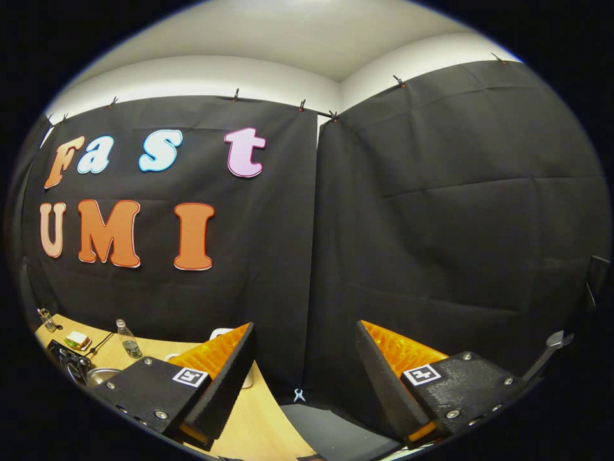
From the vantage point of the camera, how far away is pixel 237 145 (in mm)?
761

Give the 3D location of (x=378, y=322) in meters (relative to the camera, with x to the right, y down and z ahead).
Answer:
(0.221, 0.306, 0.551)

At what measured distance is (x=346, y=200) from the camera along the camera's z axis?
0.786 m

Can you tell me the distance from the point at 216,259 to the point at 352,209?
0.551 m

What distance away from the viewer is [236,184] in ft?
2.553

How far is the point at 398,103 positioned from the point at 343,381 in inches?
48.28

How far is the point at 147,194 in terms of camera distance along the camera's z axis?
625mm

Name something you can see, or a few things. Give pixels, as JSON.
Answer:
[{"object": "bottle", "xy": [129, 342]}, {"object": "table", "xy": [253, 422]}]

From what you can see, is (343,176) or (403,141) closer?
(403,141)

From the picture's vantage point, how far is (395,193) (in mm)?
600

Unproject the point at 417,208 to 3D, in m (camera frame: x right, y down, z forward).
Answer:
(0.307, -0.077, 0.530)

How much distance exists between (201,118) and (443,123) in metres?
0.920

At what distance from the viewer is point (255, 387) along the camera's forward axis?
1.546ft

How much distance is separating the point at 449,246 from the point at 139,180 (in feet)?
3.433

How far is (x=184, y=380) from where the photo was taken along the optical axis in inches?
2.05

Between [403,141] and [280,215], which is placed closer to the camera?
[403,141]

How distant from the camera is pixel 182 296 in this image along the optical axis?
0.686m

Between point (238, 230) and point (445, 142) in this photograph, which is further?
point (238, 230)
